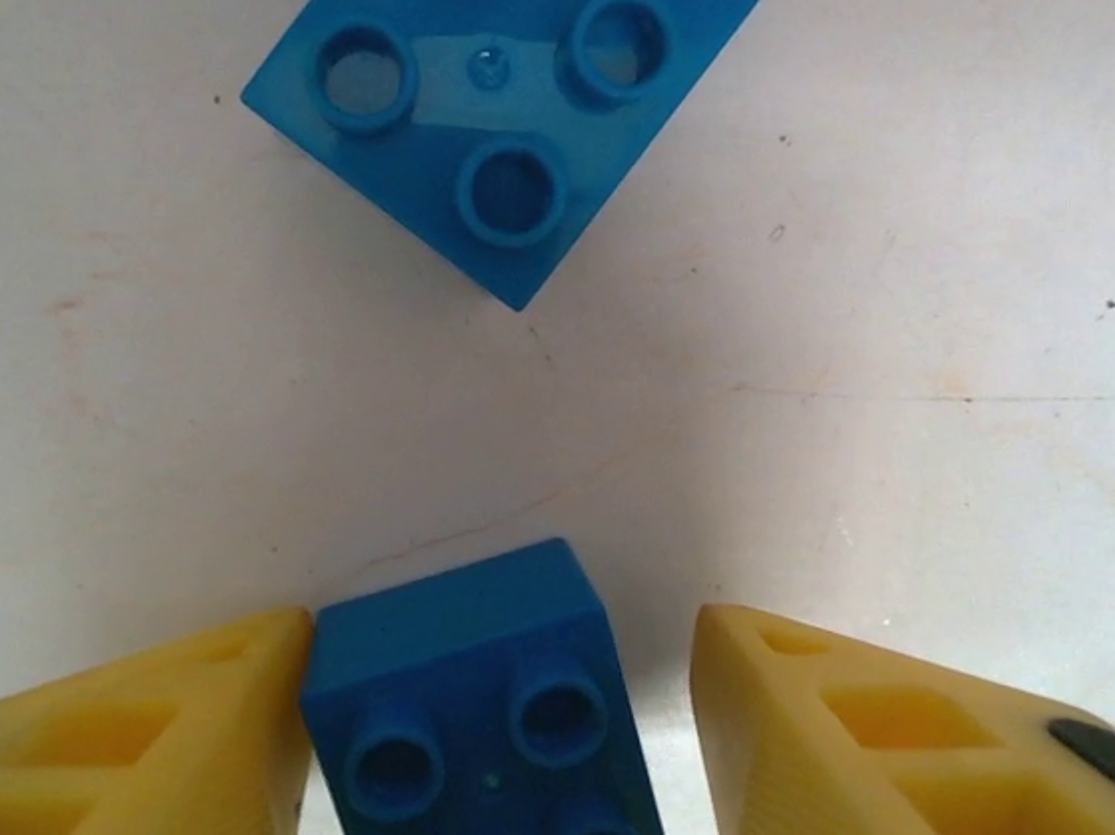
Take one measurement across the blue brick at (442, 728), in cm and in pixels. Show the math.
Actual size ~ 3.0 cm
Endpoints: (321, 759), (621, 683)
Apparent size = sqrt((621 - 321)**2 + (759 - 683)**2) = 309 px
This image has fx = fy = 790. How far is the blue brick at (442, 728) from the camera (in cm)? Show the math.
Depth = focal length * actual size / apparent size = 790 * 3.0 / 309 = 7.7 cm
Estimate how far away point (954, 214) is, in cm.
9.7
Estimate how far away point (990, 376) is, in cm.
10.0
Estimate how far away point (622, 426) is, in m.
0.096
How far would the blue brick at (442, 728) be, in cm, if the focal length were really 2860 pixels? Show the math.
Depth = focal length * actual size / apparent size = 2860 * 3.0 / 309 = 27.8 cm
